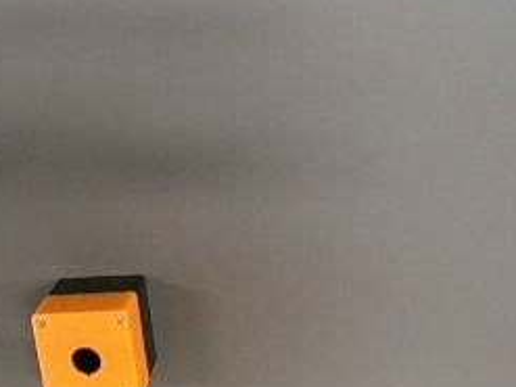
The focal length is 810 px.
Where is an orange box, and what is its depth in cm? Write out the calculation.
Pixel: (92, 325)
Edge pixels: (36, 344), (151, 340)
Size in the image = √((151 - 36)² + (344 - 340)²) = 115 px
True size ≈ 8.4 cm
Distance = focal length × true size / size in the image = 810 × 8.4 / 115 = 59.2 cm
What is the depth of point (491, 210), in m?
0.598
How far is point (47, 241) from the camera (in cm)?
63.2
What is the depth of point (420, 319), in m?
0.626
